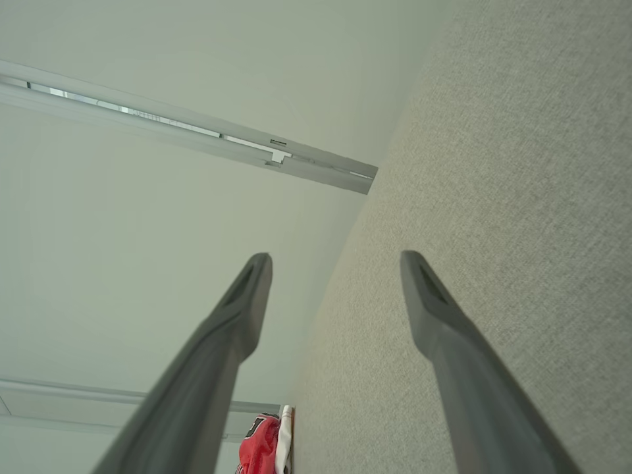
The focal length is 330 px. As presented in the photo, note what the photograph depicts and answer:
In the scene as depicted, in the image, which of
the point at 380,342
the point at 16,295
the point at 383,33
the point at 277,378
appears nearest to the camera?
the point at 380,342

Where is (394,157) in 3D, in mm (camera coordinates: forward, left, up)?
(364, -89, 90)

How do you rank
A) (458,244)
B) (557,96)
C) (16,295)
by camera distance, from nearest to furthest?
(557,96) → (458,244) → (16,295)

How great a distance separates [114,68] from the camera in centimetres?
56.4

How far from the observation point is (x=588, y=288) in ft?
0.452

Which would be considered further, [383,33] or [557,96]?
[383,33]

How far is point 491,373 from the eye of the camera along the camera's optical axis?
6.6 centimetres

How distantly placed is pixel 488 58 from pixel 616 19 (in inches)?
3.72

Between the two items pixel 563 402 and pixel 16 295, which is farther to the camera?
pixel 16 295

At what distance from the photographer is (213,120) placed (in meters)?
0.627

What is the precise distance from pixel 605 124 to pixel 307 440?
0.462 metres

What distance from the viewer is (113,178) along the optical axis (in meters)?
0.663

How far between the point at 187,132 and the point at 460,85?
520mm

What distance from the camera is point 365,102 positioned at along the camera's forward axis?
25.60 inches

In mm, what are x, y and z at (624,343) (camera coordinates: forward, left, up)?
(121, -123, -43)

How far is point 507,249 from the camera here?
183 millimetres

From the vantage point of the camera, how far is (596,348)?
131 millimetres

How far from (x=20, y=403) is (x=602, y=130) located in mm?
1425

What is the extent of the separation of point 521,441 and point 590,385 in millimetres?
113

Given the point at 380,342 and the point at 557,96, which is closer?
the point at 557,96

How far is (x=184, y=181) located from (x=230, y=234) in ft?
0.511

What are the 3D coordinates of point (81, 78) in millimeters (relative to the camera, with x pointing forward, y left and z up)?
(566, 413, 280)

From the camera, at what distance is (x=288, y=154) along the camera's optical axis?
68.2 cm
